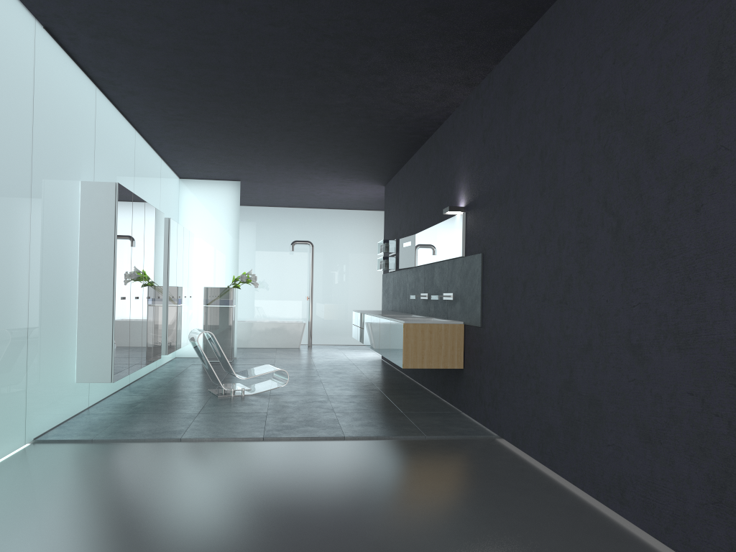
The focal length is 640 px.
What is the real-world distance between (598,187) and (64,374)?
17.9ft

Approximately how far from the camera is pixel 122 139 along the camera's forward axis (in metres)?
8.74

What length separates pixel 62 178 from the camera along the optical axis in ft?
21.1

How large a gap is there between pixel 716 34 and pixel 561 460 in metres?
3.10

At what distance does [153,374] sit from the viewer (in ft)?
34.6

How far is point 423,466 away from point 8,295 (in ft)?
12.1

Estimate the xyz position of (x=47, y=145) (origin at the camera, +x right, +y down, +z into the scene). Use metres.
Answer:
(-3.02, -1.36, 6.00)

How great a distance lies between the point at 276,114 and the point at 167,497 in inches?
224

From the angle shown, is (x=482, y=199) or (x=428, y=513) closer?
(x=428, y=513)

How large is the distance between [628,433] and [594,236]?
1.36 metres

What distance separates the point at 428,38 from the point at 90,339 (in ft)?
15.6

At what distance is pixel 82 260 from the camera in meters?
6.99

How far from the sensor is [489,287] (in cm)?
669

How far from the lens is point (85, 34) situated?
6.02m

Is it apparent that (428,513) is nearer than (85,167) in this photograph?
Yes

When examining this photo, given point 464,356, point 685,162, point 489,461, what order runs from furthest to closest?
1. point 464,356
2. point 489,461
3. point 685,162

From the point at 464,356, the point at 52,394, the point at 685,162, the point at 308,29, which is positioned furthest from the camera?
the point at 464,356

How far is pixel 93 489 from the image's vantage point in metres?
4.44

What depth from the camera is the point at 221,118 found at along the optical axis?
8.79 metres

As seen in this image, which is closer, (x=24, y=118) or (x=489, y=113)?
(x=24, y=118)

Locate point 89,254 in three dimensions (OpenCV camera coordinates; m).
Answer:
(-3.06, -0.39, 7.00)

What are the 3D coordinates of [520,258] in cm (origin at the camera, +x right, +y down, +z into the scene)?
(140, -29, 583)

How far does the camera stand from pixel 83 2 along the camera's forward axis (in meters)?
5.35
